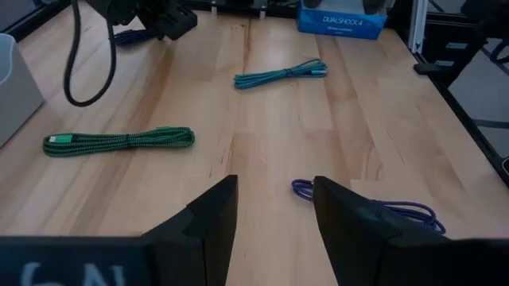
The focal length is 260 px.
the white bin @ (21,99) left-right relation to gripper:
Left
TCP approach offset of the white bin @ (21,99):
21.5 centimeters
